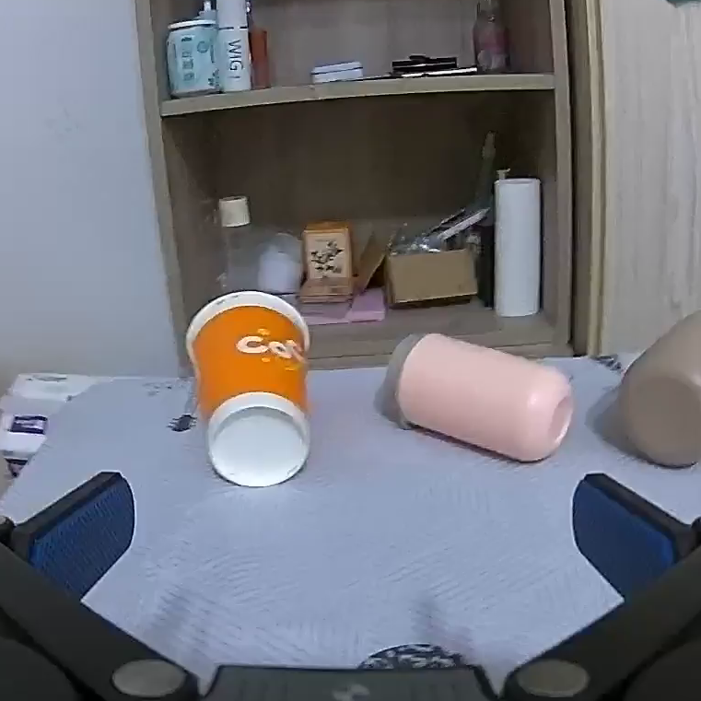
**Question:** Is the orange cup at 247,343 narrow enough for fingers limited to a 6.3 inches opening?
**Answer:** Yes

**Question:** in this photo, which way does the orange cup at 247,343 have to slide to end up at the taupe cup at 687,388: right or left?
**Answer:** Right

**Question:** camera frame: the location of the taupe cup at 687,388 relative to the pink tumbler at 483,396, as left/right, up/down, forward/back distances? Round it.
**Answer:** Right by 4 inches, up by 0 inches and back by 2 inches

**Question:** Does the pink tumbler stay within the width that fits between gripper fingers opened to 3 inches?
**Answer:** Yes

